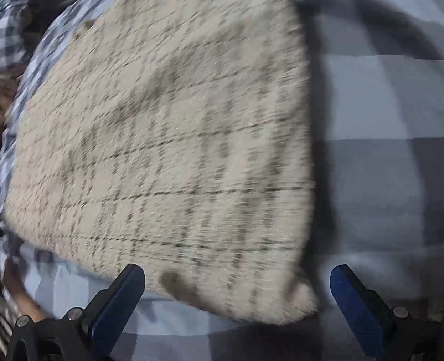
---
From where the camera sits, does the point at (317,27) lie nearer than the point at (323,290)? No
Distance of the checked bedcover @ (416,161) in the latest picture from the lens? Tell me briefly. 10cm, roughly.
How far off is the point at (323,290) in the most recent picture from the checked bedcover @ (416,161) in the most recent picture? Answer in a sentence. The distance is about 11cm.
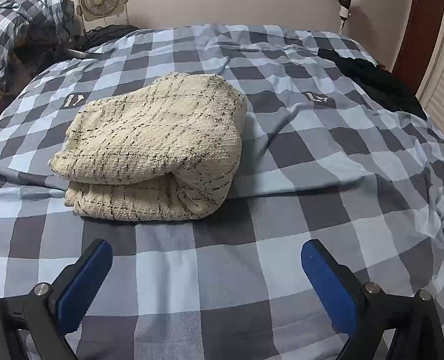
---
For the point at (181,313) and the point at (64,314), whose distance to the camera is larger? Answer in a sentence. The point at (181,313) is the more distant one.
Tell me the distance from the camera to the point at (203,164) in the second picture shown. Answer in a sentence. The depth is 26cm.
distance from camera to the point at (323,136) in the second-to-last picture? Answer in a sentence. The camera is 13cm from the point at (323,136) in the second-to-last picture.
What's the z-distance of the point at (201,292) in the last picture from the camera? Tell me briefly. Estimated at 21cm.
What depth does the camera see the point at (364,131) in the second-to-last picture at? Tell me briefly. Estimated at 12cm.
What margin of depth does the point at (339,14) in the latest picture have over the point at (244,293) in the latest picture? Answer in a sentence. The point at (339,14) in the latest picture is 132cm farther back.
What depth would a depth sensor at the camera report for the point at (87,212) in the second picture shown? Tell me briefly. Roughly 25cm from the viewpoint.
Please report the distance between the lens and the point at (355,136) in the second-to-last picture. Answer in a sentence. It's about 12cm away.
